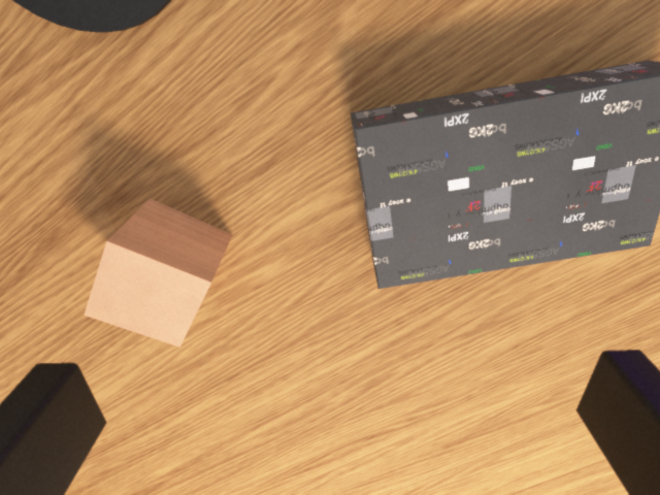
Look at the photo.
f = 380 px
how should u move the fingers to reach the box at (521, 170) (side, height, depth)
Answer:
right: 0.081 m / up: 0.014 m / forward: 0.106 m
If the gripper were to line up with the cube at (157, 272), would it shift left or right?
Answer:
left
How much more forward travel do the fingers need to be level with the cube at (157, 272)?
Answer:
about 0.088 m
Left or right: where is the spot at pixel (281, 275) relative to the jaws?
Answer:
left
